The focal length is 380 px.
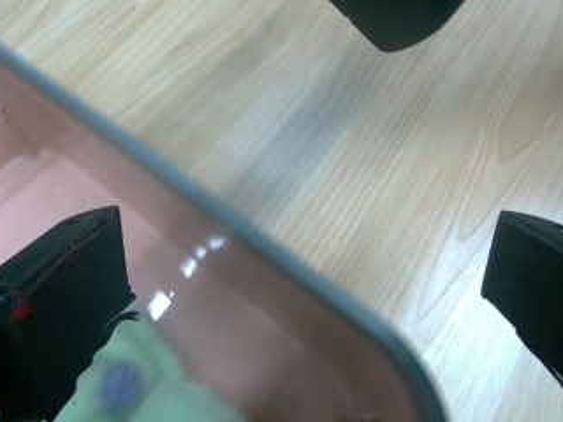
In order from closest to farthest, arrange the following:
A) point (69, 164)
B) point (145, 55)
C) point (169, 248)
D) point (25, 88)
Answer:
point (25, 88)
point (169, 248)
point (69, 164)
point (145, 55)

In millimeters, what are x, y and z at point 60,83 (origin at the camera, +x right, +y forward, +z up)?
(-155, 261, 89)

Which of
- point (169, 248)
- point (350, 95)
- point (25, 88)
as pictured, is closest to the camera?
point (25, 88)

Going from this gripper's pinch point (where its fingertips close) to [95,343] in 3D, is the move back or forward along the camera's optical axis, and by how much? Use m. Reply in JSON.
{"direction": "back", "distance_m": 0.047}

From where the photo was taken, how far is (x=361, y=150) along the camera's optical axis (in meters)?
0.231

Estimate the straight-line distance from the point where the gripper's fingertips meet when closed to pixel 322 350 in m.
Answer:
0.083

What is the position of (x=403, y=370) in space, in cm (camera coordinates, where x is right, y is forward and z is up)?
(3.3, 10.3, -4.3)

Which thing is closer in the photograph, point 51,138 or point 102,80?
point 51,138

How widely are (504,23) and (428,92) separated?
8.6 cm

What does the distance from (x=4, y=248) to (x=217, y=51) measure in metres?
0.183

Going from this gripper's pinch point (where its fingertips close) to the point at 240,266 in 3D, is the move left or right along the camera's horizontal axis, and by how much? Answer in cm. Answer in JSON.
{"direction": "left", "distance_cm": 2.3}

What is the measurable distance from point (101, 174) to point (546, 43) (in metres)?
0.301

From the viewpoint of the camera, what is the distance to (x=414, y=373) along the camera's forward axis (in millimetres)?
102

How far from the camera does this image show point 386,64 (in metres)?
0.259

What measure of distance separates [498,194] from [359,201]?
0.078 metres

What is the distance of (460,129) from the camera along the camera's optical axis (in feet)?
0.773

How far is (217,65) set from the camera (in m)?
0.263

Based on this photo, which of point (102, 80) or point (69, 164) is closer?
point (69, 164)

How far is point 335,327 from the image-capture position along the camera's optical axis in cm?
12.9

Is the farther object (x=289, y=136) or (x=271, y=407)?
(x=289, y=136)

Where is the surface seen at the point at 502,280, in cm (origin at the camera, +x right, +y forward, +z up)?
(5.0, 8.8, -1.6)

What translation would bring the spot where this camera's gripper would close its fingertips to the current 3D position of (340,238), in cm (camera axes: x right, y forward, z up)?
(2.6, 9.5, -0.7)

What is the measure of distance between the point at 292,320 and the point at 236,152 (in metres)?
0.110

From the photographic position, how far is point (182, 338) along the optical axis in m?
0.186

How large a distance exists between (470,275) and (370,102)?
4.71 inches

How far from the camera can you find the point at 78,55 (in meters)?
0.272

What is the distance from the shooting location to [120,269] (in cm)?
7.7
